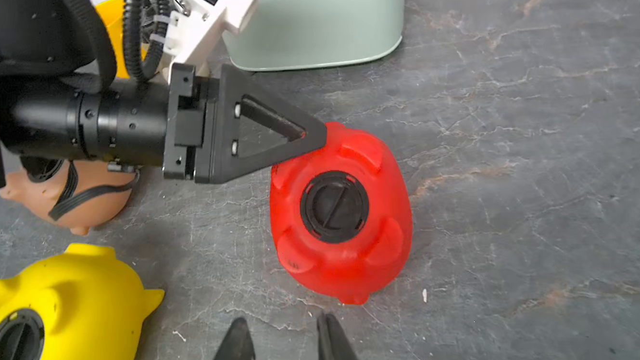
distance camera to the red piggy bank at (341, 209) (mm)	207
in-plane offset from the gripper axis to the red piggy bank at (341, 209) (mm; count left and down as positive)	[-36, +38]
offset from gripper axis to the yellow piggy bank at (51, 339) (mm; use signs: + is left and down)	[+148, +105]
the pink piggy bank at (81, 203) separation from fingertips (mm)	287
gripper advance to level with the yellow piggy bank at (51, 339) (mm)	68
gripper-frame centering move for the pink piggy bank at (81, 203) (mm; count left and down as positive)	[+194, +95]
